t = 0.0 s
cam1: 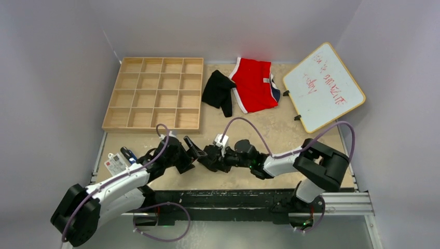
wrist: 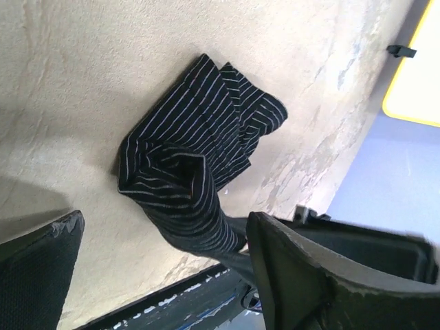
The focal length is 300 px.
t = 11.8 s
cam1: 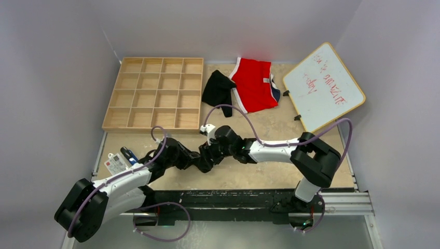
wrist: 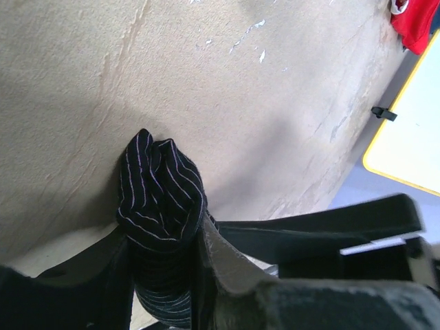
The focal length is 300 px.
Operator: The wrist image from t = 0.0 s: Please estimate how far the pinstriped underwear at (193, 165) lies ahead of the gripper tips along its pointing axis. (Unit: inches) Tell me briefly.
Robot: Close to 1.3 inches.
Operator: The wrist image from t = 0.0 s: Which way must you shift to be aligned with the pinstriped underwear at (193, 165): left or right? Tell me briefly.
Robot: Right, that's it.
